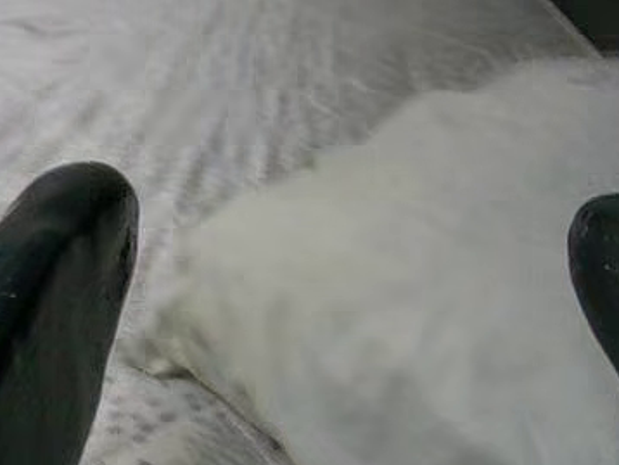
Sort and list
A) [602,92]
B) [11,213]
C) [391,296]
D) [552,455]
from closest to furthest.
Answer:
[11,213] < [552,455] < [391,296] < [602,92]

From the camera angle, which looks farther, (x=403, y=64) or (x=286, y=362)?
(x=403, y=64)

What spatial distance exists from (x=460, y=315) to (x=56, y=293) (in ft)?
0.96

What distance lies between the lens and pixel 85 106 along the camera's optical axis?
79.8 centimetres

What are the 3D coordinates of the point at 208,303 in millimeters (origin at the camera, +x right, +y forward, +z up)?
(-61, 429, -42)

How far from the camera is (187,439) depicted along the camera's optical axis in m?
0.44

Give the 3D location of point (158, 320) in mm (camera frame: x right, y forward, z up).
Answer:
(-101, 474, -58)

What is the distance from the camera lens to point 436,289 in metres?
0.36

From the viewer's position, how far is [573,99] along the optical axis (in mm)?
524

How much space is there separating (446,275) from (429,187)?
76 mm

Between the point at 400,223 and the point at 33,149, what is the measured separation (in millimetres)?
463

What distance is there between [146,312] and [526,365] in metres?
0.30

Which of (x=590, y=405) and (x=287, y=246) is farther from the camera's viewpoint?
(x=287, y=246)

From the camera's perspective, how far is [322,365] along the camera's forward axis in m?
0.37

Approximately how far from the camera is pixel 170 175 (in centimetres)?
69.5

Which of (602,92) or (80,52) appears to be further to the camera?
(80,52)

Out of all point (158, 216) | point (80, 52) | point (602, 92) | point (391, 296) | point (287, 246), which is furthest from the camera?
point (80, 52)

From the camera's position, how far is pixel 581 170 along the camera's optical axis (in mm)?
433

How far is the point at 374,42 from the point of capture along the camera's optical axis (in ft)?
3.53

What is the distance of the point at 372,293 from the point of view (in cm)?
37.0

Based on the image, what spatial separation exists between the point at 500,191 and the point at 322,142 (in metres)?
0.39

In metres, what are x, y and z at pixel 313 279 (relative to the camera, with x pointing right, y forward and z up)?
(0.002, 0.391, -0.025)

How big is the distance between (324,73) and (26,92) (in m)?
0.38
